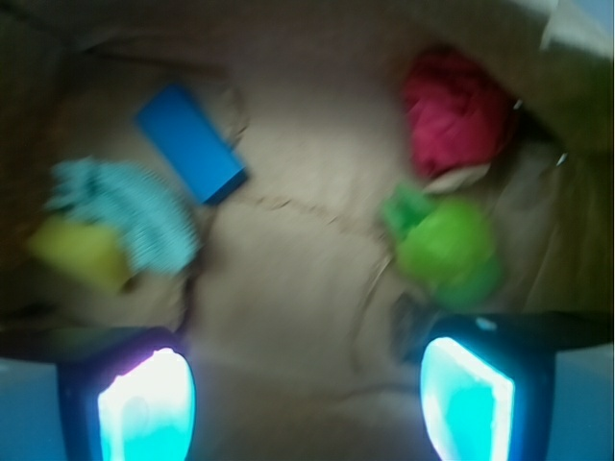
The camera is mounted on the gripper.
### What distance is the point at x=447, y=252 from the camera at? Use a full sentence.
The distance from the camera to the point at x=447, y=252 is 139 millimeters.

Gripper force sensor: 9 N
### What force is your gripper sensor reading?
My gripper force sensor reads 9 N.

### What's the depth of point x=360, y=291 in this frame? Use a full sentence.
The z-distance from the camera to point x=360, y=291 is 187 millimeters.

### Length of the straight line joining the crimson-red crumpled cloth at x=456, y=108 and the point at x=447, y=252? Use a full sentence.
Taking depth into account, the crimson-red crumpled cloth at x=456, y=108 and the point at x=447, y=252 are 65 millimeters apart.

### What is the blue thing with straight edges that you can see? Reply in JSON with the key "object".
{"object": "rectangular block"}

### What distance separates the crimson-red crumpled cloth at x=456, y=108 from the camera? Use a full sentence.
The crimson-red crumpled cloth at x=456, y=108 is at a depth of 139 millimeters.

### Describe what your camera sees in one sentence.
I see a worn brown surface, like the inside of a cardboard box, with several small colourful items scattered on it and the two glowing tips of my gripper at the bottom of the view.

